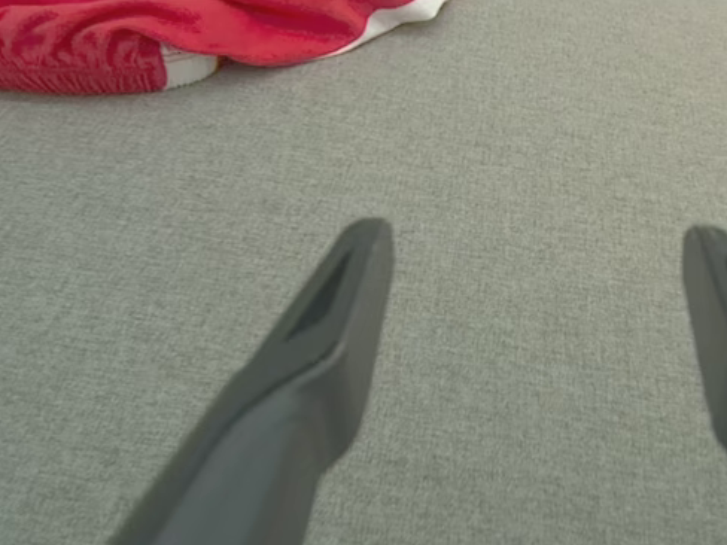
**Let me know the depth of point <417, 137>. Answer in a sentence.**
In camera coordinates, point <417, 137> has a depth of 29.7 centimetres.

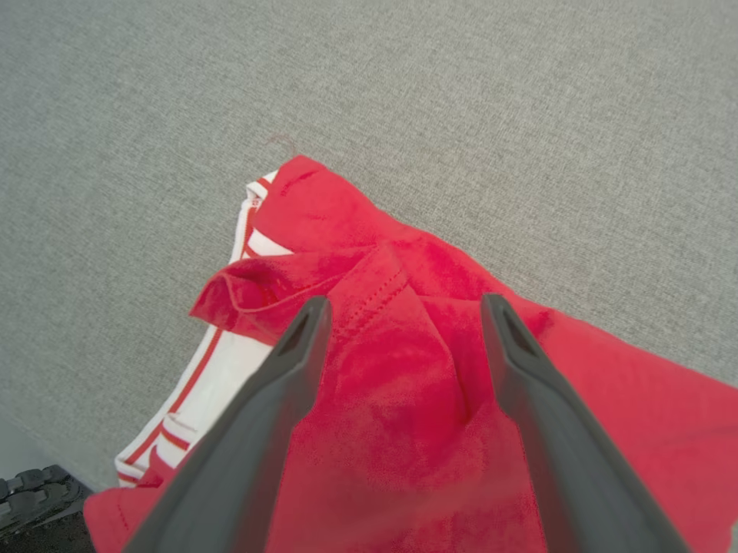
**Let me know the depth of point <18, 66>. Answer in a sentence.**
In camera coordinates, point <18, 66> has a depth of 21.7 centimetres.

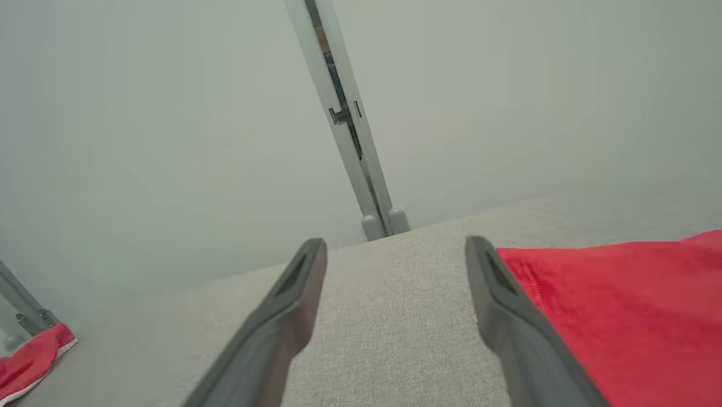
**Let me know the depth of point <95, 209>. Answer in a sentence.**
In camera coordinates, point <95, 209> has a depth of 87.5 centimetres.

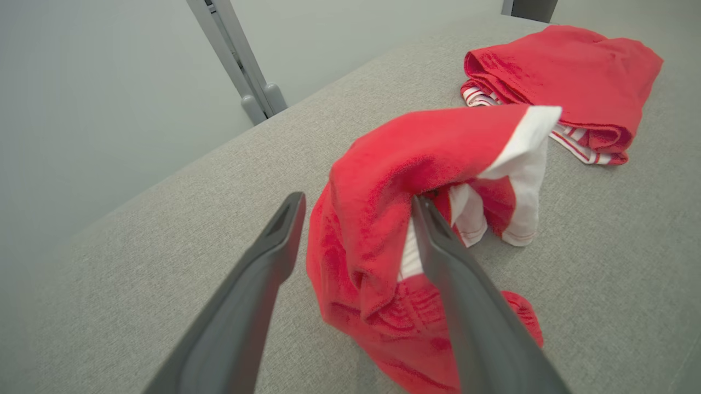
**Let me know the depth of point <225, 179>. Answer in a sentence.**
In camera coordinates, point <225, 179> has a depth of 31.9 centimetres.

